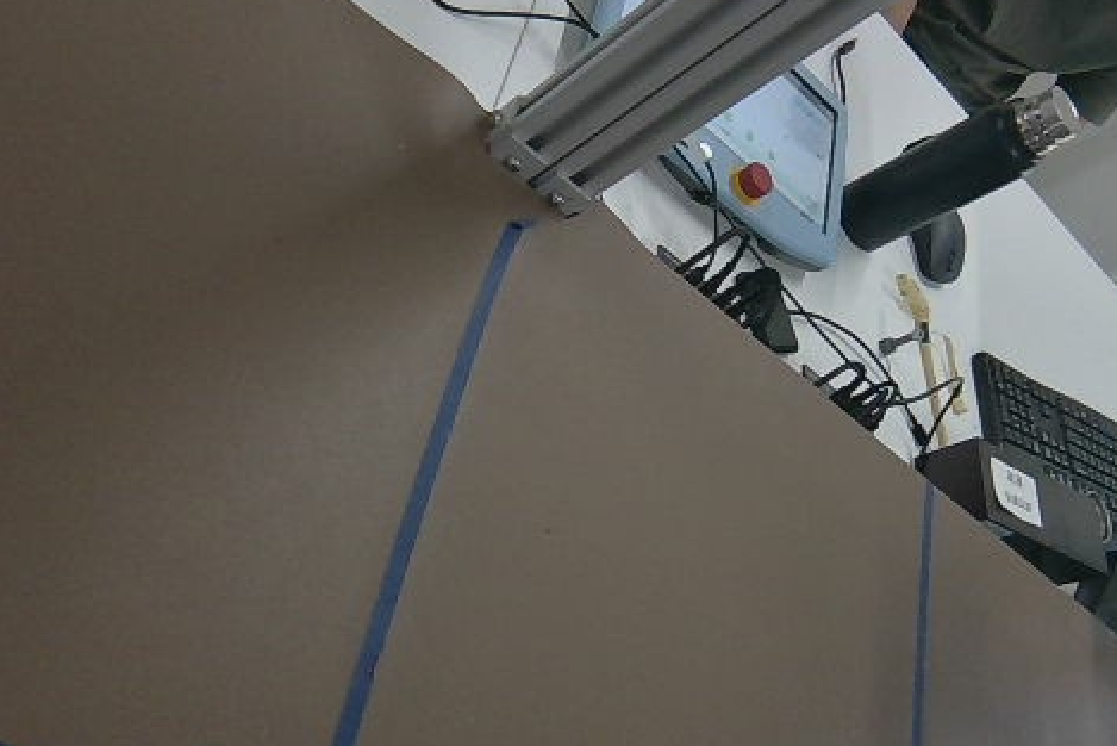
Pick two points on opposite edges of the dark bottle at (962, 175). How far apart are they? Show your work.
Real span ~ 6.5 cm
Edges: (943, 134), (974, 199)
Span in pixels = sqrt((974 - 943)**2 + (199 - 134)**2) = 72 px
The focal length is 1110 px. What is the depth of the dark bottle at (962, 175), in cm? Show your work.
Distance = focal length * real span / span in pixels = 1110 * 6.5 / 72 = 100.2 cm
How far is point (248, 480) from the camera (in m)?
0.459
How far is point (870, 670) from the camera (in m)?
0.721
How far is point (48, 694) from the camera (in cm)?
38.3
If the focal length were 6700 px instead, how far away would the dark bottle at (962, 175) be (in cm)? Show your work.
Distance = focal length * real span / span in pixels = 6700 * 6.5 / 72 = 604.9 cm
